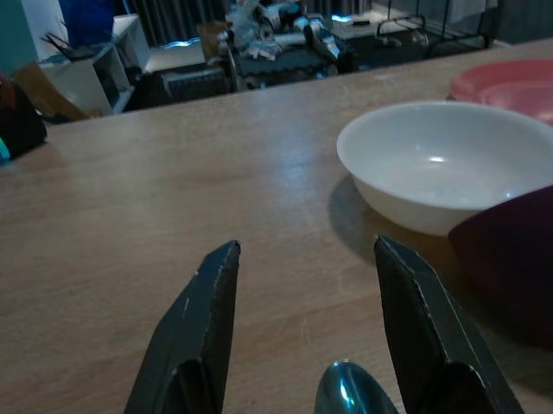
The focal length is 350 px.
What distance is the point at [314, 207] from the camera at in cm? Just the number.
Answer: 28.4
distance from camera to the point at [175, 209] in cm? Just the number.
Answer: 30.7
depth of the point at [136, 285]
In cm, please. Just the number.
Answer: 24.3
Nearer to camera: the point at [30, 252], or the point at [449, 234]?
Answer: point at [449, 234]
